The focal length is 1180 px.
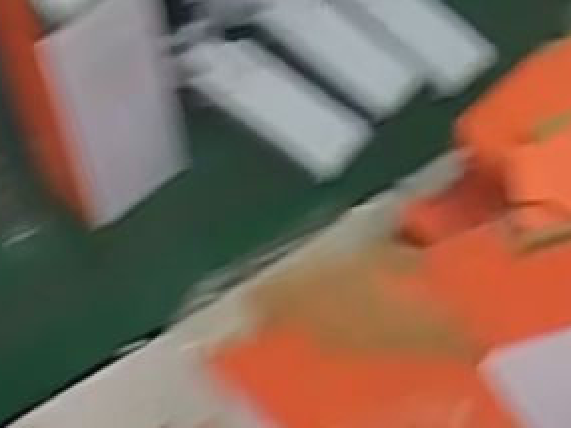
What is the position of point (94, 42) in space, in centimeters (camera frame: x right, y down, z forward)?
(-9.2, -8.2, 57.9)

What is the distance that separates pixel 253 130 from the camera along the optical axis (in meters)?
0.709

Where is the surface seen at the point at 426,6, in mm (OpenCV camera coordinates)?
(89, -130, 748)

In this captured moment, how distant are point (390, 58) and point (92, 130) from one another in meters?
0.213

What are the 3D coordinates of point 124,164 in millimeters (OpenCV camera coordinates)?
(-86, -26, 637)

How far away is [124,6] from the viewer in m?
0.588

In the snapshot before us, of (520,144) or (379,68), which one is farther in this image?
(379,68)

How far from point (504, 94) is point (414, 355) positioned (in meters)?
0.325

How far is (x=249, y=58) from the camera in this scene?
72.3cm

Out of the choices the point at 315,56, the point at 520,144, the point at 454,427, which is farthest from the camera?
the point at 315,56

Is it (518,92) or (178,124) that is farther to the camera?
(178,124)

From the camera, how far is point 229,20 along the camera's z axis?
0.746 m

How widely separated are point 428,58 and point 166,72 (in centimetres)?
18.1

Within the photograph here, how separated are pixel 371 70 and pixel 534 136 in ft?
0.726

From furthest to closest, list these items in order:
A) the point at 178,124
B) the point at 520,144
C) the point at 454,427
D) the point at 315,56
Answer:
1. the point at 315,56
2. the point at 178,124
3. the point at 520,144
4. the point at 454,427

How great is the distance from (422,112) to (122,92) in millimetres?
233

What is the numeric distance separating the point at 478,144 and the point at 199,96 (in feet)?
0.774

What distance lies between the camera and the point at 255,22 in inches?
29.49

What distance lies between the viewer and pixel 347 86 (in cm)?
73.0

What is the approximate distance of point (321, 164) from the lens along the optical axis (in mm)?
703

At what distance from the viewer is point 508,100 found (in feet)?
1.777

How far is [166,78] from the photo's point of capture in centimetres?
63.4
